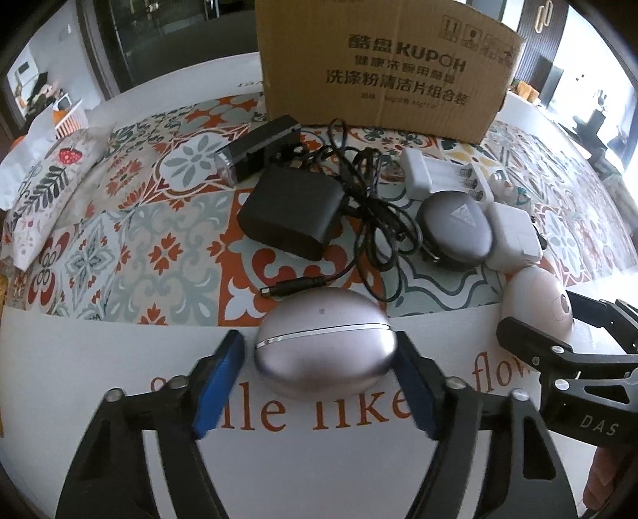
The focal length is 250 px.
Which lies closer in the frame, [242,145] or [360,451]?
[360,451]

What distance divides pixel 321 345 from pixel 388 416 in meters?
0.059

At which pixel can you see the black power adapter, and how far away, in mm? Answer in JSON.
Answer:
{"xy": [293, 210], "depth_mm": 127}

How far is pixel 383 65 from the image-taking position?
5.48 inches

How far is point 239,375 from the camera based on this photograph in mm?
115

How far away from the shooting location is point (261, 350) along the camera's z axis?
0.097 meters

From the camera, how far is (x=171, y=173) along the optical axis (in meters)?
0.181

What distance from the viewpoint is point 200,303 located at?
13.1cm

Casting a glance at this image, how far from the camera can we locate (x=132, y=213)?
0.162 metres

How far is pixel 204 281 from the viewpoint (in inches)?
5.38

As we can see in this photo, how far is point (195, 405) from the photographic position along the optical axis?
0.212 feet

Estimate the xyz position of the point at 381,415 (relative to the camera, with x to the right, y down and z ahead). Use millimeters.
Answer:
(33, 73, 106)

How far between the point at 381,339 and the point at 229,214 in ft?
0.411

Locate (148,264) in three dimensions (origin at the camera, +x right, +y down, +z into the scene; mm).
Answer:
(-117, -5, 141)

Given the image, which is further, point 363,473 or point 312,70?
point 312,70

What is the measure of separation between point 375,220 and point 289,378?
0.090 m

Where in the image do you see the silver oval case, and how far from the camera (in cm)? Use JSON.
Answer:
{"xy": [325, 347], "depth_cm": 9.3}

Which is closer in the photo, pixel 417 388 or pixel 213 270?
pixel 417 388

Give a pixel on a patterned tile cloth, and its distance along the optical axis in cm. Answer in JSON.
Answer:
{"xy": [132, 240], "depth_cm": 15.0}

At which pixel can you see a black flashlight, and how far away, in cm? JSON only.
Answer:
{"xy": [259, 150], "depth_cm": 15.7}

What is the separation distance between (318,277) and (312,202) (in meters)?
0.041
